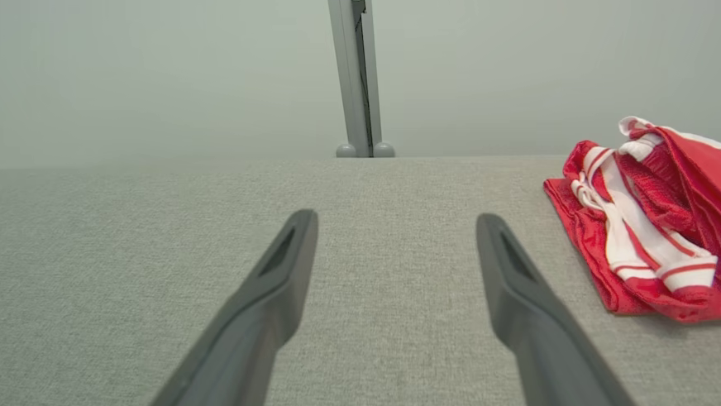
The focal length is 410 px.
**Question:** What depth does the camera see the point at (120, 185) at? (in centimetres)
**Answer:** 46.8 centimetres.

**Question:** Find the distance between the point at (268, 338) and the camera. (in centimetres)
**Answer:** 7.8 centimetres.

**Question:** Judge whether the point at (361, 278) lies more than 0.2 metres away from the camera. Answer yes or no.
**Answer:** Yes.

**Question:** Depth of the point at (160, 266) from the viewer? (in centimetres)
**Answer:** 32.2 centimetres.

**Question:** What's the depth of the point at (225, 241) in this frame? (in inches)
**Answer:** 13.4 inches.

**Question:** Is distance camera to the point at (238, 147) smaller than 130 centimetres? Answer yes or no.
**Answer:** Yes.

